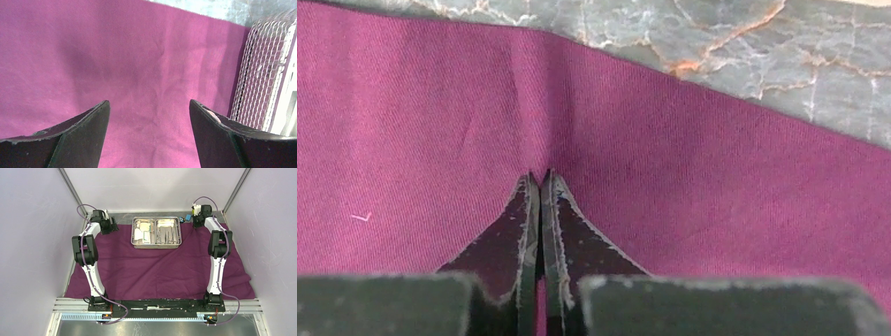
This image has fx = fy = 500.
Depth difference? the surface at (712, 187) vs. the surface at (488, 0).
approximately 2.3 cm
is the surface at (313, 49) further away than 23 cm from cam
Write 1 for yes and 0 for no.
0
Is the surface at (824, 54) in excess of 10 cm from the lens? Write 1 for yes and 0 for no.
1
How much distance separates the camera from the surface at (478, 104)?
approximately 14.6 cm
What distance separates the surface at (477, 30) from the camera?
approximately 13.9 cm
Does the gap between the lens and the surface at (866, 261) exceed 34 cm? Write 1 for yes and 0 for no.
0
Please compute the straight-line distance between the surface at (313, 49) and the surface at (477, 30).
approximately 4.8 cm
